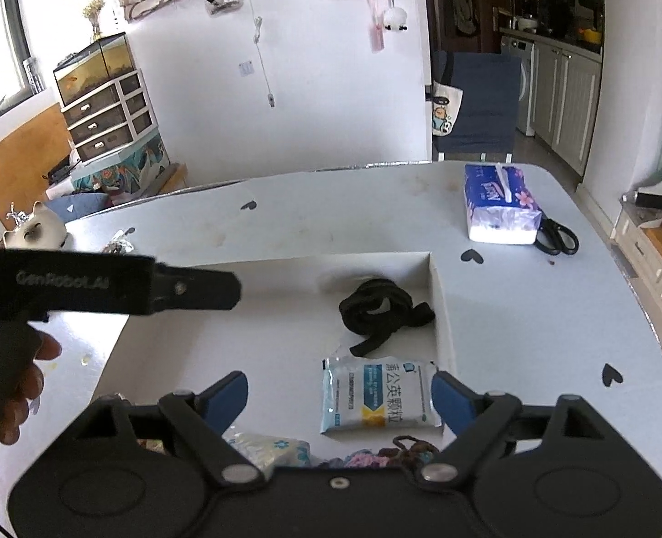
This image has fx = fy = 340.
[request] Point (538, 137) or point (435, 237), which one's closer?
[A] point (538, 137) [B] point (435, 237)
[reply] B
[request] how far is it point (480, 15) to point (435, 237)
[A] 154.6 centimetres [B] 332.2 centimetres [C] 713.8 centimetres
[reply] B
[request] Relative to point (357, 128), how far back does point (480, 15) sit?
[A] 102.5 centimetres [B] 59.4 centimetres [C] 176.7 centimetres [D] 34.5 centimetres
[reply] A
[request] Work out how far point (237, 354) is from point (540, 247).
[A] 20.1 centimetres [B] 37.6 centimetres
[reply] B
[request] Checking: how far is point (237, 354) from my camera right now?
[A] 59.9 centimetres [B] 32.8 centimetres
[reply] B
[request] Guess how far point (539, 278) is from the lens.
[A] 16.8 centimetres [B] 33.6 centimetres [C] 4.2 centimetres [D] 8.4 centimetres
[reply] B
